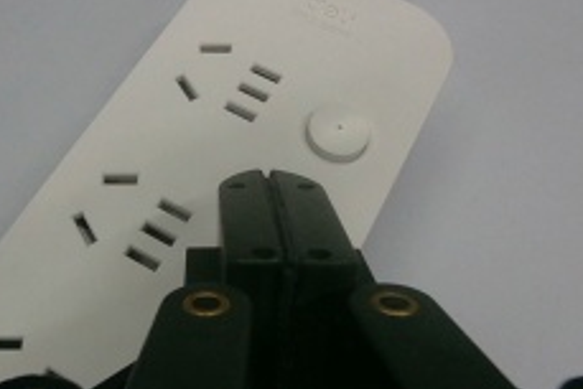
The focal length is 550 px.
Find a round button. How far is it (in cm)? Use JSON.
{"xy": [337, 128], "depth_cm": 12.6}
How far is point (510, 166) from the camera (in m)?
0.164
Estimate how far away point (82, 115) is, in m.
0.164
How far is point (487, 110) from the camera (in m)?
0.171
